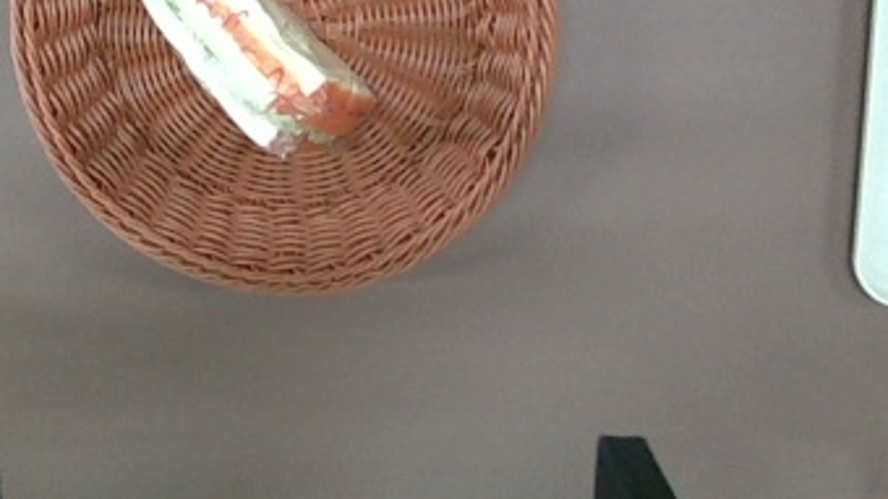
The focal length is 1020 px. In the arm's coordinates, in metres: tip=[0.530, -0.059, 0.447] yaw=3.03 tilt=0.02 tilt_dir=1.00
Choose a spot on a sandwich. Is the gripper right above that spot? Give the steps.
Sandwich: pixel (252, 40)
Where the gripper would land: (358, 100)
Gap right in the image ≈ -0.051 m
Gap up in the image ≈ 0.033 m
Image right, in the arm's axes = (cos(yaw), sin(yaw)) = (cos(3.03), sin(3.03)) = (-0.994, 0.111)
Image up, in the arm's axes = (-sin(yaw), cos(yaw)) = (-0.111, -0.994)
Move = gap right × image right + gap up × image up = -0.051 × (-0.994, 0.111) + 0.033 × (-0.111, -0.994) = (0.047, -0.038) m
Goal = tip + move = (0.530, -0.059) + (0.047, -0.038) = (0.577, -0.097) m
Length of the move = √(0.047² + (-0.038)²) = 0.060 m
Lined up (within 0.02 m)? 0.060 ≥ 0.02, so no
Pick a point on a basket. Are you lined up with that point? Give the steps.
Basket: pixel (100, 178)
Where the gripper would land: (358, 100)
Gap right in the image ≈ -0.147 m
Gap up in the image ≈ -0.051 m
Image right, in the arm's axes = (cos(yaw), sin(yaw)) = (cos(3.03), sin(3.03)) = (-0.994, 0.111)
Image up, in the arm's axes = (-sin(yaw), cos(yaw)) = (-0.111, -0.994)
Move = gap right × image right + gap up × image up = -0.147 × (-0.994, 0.111) + (-0.051) × (-0.111, -0.994) = (0.152, 0.034) m
Goal = tip + move = (0.530, -0.059) + (0.152, 0.034) = (0.682, -0.025) m
Length of the move = √(0.152² + 0.034²) = 0.156 m
Lined up (within 0.02 m)? 0.156 ≥ 0.02, so no
